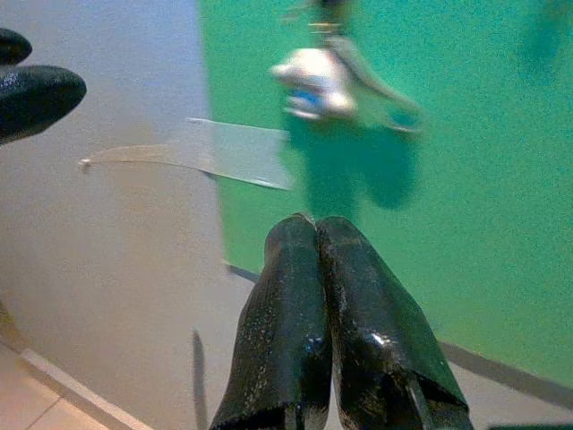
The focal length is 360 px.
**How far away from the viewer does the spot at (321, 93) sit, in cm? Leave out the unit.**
20.0

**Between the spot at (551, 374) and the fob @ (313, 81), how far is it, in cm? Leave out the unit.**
23.8

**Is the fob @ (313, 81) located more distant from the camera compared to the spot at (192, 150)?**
No.

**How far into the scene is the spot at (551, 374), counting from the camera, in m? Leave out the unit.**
0.234

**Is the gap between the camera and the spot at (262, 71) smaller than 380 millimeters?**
Yes.

